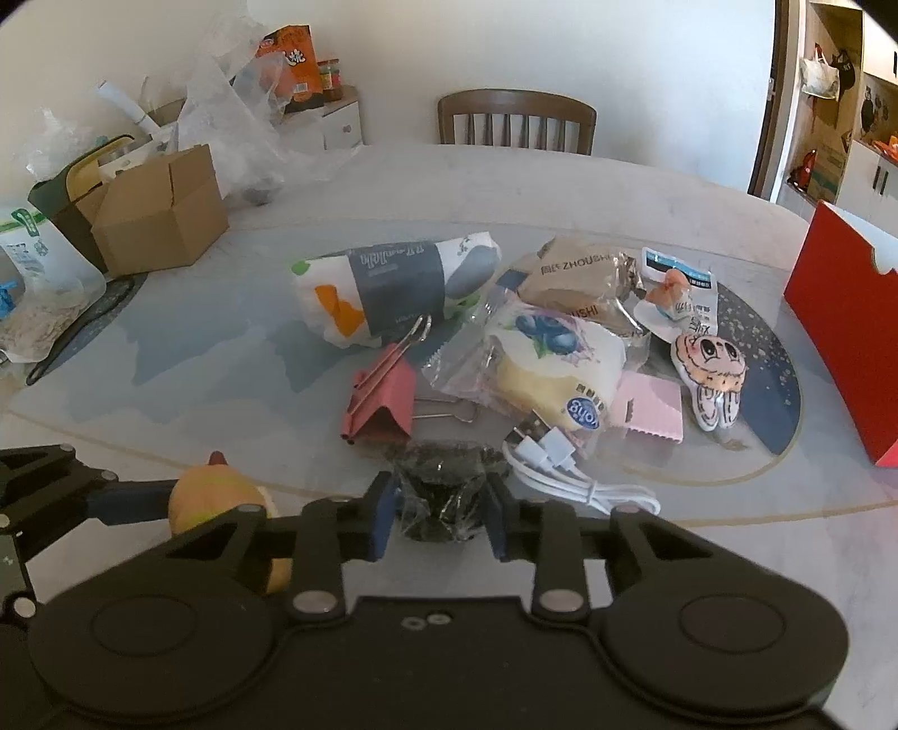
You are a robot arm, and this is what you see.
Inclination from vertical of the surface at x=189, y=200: 4°
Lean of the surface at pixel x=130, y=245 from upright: 1°
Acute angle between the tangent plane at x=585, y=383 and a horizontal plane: 26°
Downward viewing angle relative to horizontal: 44°
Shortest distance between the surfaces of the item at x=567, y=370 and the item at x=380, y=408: 3.1 cm
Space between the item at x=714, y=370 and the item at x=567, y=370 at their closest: 4.1 cm
